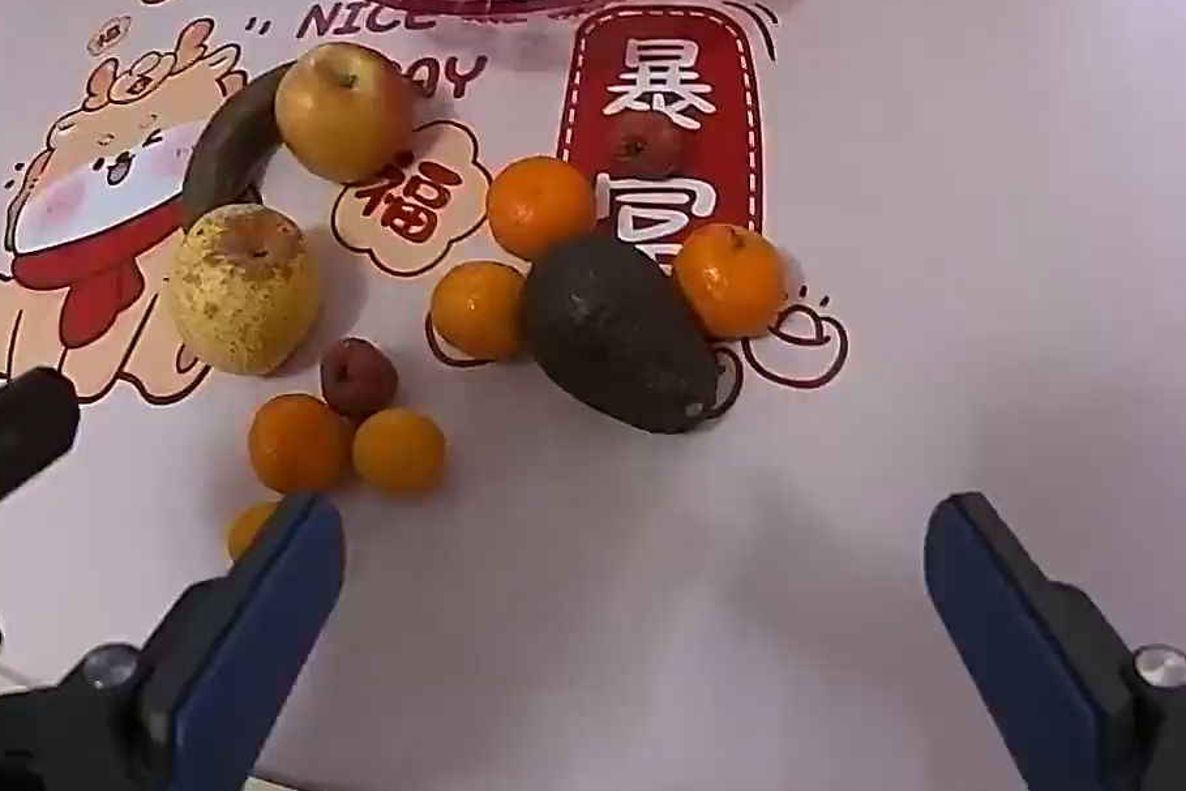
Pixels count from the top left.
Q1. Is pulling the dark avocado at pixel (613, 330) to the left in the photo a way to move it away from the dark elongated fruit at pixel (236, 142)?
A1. No.

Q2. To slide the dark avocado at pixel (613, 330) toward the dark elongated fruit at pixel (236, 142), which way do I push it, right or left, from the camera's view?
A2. Left.

